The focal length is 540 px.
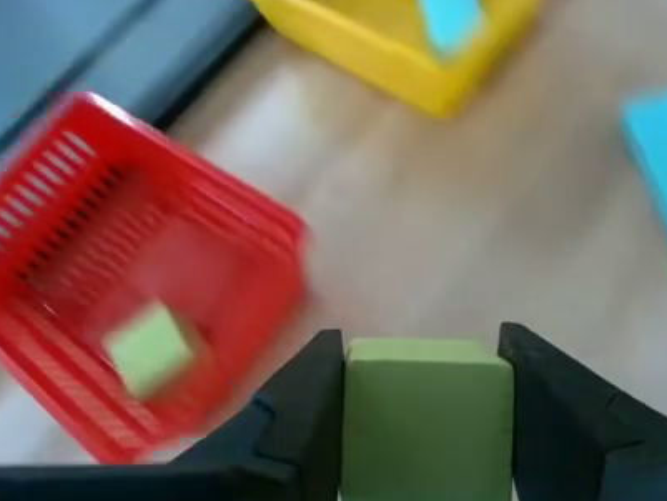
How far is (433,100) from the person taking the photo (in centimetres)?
26.6

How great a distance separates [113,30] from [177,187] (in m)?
1.43

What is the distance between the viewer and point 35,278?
294 millimetres

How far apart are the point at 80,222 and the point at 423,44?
0.21m

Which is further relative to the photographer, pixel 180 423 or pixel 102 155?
pixel 102 155

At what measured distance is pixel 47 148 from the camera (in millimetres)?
269

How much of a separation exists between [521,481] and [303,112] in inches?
9.98

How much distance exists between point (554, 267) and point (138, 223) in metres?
0.22

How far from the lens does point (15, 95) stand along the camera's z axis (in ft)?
4.79

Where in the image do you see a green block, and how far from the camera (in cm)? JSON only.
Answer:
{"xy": [428, 430], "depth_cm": 8.6}

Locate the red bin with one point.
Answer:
(108, 340)

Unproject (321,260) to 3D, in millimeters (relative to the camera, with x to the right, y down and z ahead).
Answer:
(-5, 5, 266)

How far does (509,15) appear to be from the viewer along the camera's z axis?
235mm

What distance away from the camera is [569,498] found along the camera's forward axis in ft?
0.22

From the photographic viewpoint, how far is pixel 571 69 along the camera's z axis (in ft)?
0.90

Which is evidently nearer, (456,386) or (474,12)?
(456,386)

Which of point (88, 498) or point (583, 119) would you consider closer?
point (88, 498)

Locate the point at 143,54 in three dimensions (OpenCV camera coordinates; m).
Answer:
(-0.491, -0.511, 1.445)

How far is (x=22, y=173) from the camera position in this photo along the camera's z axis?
0.27 meters
